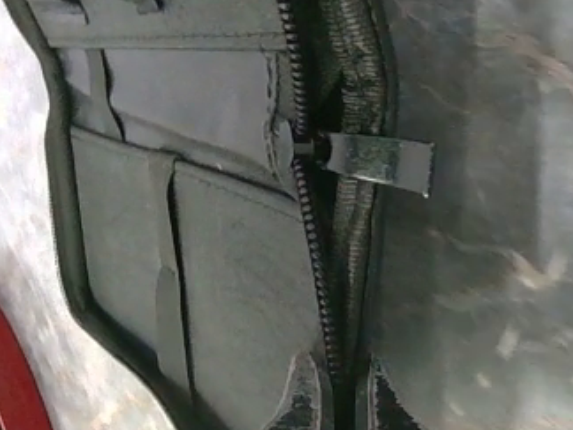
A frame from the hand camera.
Operator: Who is nearer to the camera, the spot at <151, 27> or the spot at <266, 59>?
Robot: the spot at <266, 59>
Operator: What distance separates the spot at <292, 9> from the camera?
Robot: 124 mm
Operator: how far away is the spot at <508, 38> from the camera in this shot
Robot: 138 mm
Operator: please estimate depth for the spot at <361, 91>
Robot: 127 mm
Operator: hey which is further back, the spot at <441, 165> or the spot at <177, 363>
Robot: the spot at <177, 363>
Operator: distance the spot at <177, 363> and the spot at <441, 165>
Robot: 133 mm
Operator: how far is it the spot at <266, 59> to the spot at <361, 91>
Robot: 41 mm
